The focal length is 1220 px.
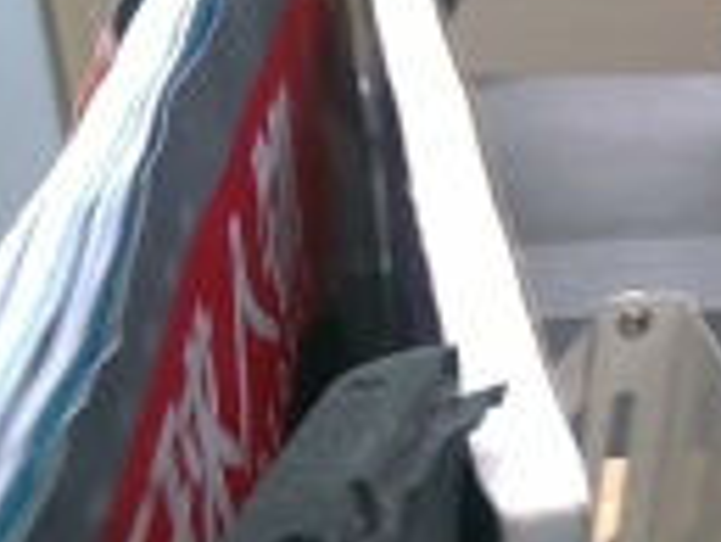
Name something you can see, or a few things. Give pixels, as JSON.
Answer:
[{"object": "thinner floppy magazine-type book", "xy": [41, 427]}]

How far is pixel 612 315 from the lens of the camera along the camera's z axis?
317 millimetres

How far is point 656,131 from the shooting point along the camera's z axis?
7.126 feet

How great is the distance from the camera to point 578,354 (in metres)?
0.325

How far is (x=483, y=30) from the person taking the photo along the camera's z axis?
1.535 meters

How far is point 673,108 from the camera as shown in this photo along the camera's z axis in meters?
2.259

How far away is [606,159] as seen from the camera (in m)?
2.093

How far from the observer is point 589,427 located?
334 millimetres
